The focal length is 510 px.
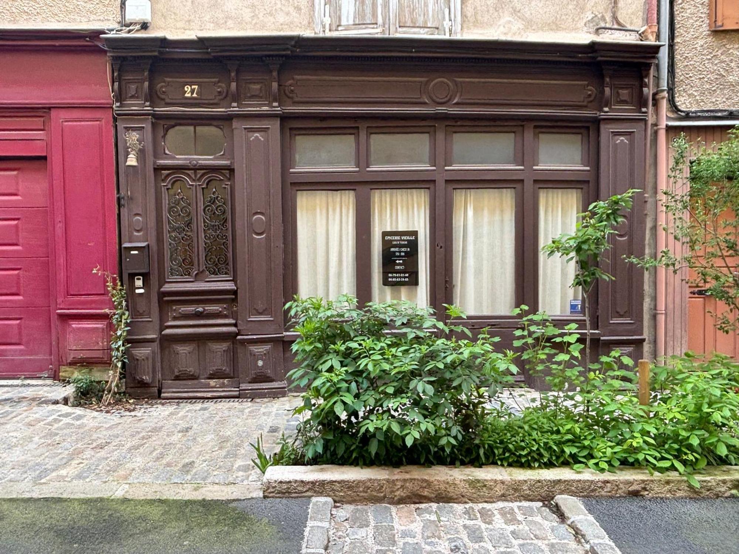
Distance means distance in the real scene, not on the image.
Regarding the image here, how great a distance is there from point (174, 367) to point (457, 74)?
4994 mm

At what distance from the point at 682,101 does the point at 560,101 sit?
1649 mm

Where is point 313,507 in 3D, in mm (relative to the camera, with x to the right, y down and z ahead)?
(-385, 1574, 3504)

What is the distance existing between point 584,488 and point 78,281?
19.1 ft

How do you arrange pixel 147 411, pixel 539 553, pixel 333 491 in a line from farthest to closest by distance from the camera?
pixel 147 411 → pixel 333 491 → pixel 539 553

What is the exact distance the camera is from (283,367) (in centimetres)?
628

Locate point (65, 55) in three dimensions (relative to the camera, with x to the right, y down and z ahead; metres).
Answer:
(-3.63, -2.65, 6.12)

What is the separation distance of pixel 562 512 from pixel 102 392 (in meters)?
5.16

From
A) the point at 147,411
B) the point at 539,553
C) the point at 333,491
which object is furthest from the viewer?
the point at 147,411

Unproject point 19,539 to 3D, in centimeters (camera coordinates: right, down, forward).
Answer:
(-218, 164, 320)

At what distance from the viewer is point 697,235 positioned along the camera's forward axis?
4816mm

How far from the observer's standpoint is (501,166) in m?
6.53

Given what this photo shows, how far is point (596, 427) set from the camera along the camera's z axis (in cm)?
408

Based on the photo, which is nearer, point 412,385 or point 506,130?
point 412,385

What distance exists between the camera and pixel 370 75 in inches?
247

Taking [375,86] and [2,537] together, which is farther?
[375,86]

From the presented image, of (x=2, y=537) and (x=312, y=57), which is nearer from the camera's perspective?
(x=2, y=537)

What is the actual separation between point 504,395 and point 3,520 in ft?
16.0

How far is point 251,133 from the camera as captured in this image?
6195 mm

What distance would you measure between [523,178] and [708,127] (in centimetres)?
252

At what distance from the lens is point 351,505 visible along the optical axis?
362 centimetres

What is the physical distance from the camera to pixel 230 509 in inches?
140

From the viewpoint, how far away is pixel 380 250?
6.58 meters
